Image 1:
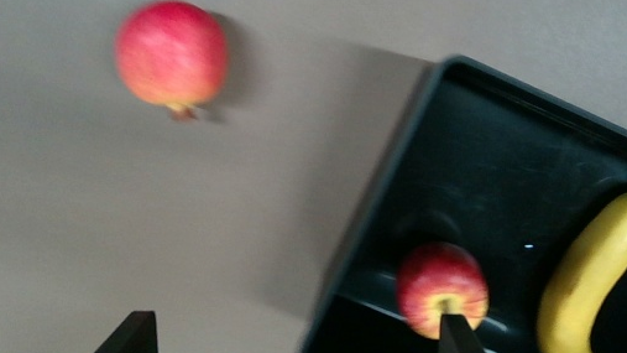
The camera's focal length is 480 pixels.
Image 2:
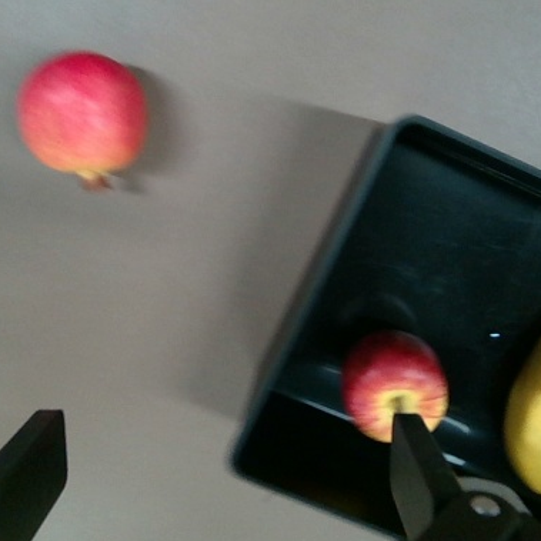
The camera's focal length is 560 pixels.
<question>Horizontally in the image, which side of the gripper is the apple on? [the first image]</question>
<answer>Right</answer>
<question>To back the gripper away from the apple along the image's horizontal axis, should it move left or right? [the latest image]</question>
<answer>Left</answer>
